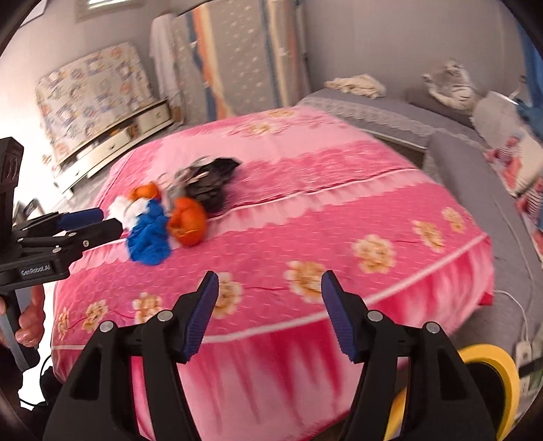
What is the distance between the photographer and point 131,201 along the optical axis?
298mm

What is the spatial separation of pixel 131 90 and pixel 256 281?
3.109 metres

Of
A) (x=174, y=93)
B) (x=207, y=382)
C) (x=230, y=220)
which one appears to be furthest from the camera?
(x=174, y=93)

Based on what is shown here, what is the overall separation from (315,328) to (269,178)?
25.1 centimetres

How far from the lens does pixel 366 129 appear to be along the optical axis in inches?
46.57

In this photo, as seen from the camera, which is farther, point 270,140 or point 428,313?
point 270,140

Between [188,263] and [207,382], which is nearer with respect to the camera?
[207,382]

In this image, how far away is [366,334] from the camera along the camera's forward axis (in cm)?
6.6

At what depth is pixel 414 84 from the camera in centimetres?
138.7

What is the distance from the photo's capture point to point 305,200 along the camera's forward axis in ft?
0.963

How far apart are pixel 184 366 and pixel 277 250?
0.156 meters

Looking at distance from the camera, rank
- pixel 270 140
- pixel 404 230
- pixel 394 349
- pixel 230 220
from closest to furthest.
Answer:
pixel 394 349
pixel 404 230
pixel 230 220
pixel 270 140

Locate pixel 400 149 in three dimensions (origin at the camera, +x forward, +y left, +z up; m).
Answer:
(1.125, -0.829, 0.457)

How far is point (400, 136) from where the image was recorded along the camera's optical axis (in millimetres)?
1081

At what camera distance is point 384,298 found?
171 millimetres

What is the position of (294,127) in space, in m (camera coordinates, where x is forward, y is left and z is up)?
(0.509, -0.060, 0.241)

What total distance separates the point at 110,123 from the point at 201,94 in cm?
125.9

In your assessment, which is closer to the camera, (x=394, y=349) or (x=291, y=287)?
(x=394, y=349)

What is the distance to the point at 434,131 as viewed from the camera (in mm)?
932

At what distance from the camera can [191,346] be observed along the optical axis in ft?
0.213

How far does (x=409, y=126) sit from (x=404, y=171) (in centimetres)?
105.8

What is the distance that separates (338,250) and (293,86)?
1.904 meters

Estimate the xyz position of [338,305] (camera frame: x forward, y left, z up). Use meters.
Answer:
(0.086, -0.030, -0.038)
